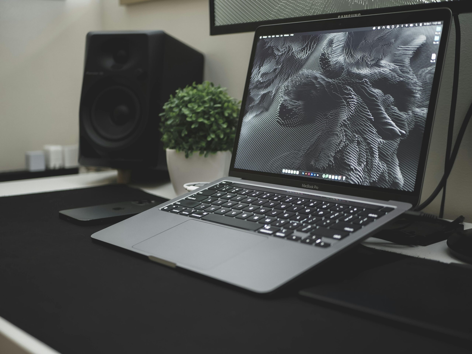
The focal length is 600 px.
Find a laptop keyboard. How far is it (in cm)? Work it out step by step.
Pixel: (279, 213)
Edges: (162, 207), (392, 209)
Size in pixels = sqrt((392 - 162)^2 + (209 - 207)^2) = 230 px
Physical size ≈ 26.5 cm
Depth = focal length * physical size / size in pixels = 600 * 26.5 / 230 = 69.1 cm
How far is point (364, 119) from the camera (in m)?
0.747
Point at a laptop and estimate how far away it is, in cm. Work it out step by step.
Pixel: (307, 150)
Edges: (188, 269), (449, 12)
Size in pixels = sqrt((449 - 188)^2 + (269 - 12)^2) = 366 px
Physical size ≈ 44.8 cm
Depth = focal length * physical size / size in pixels = 600 * 44.8 / 366 = 73.4 cm
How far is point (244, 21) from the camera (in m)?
0.923
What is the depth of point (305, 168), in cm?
77.7
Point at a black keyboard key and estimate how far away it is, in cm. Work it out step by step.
Pixel: (232, 221)
Edges: (203, 216), (259, 227)
Size in pixels = sqrt((259 - 203)^2 + (227 - 216)^2) = 57 px
Physical size ≈ 6.5 cm
Depth = focal length * physical size / size in pixels = 600 * 6.5 / 57 = 68.4 cm
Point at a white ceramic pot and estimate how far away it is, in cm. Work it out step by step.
Pixel: (196, 168)
Edges: (169, 171), (229, 163)
Size in pixels = sqrt((229 - 169)^2 + (171 - 163)^2) = 61 px
Physical size ≈ 9.9 cm
Depth = focal length * physical size / size in pixels = 600 * 9.9 / 61 = 97.4 cm
